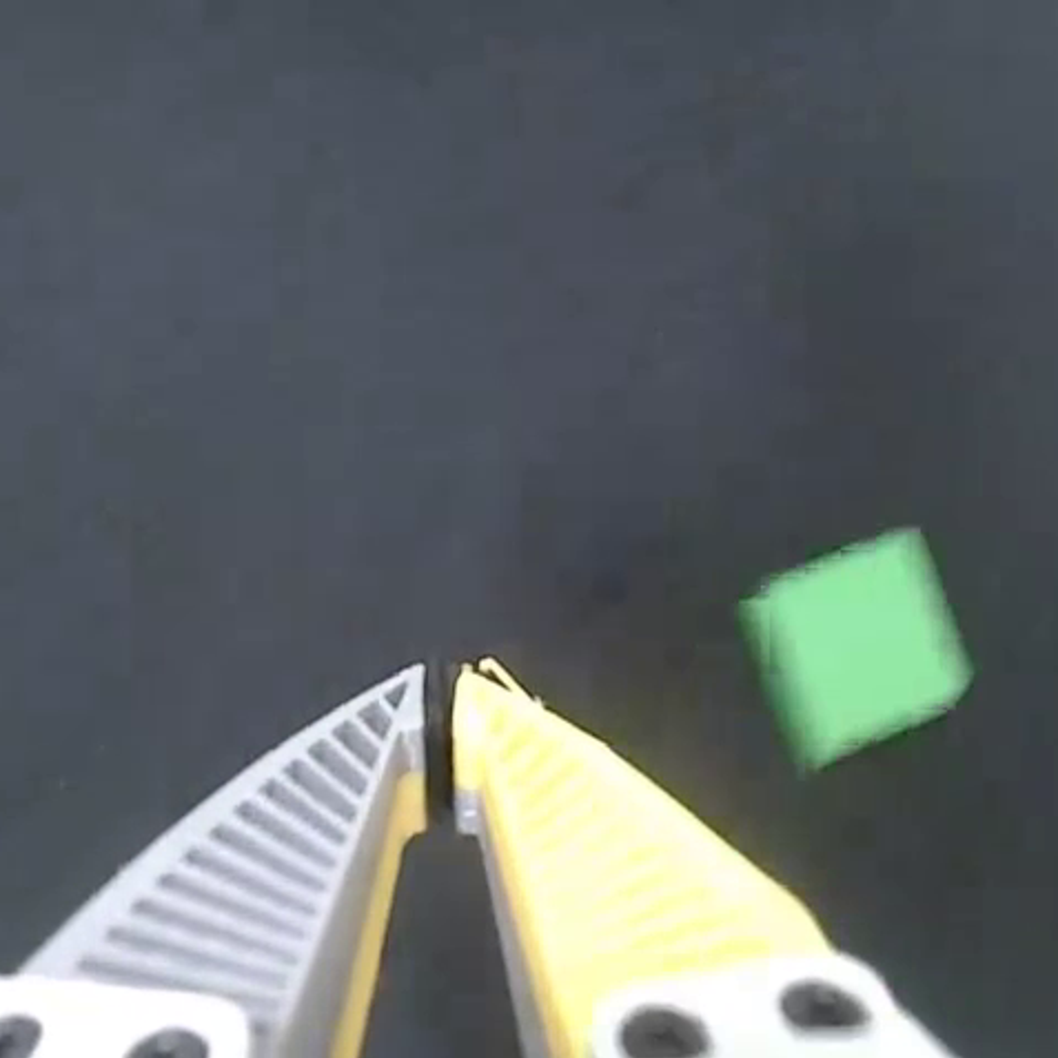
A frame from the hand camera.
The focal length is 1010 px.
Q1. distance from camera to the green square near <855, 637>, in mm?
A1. Approx. 193 mm.

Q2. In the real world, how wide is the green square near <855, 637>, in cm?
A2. Approx. 4.0 cm.

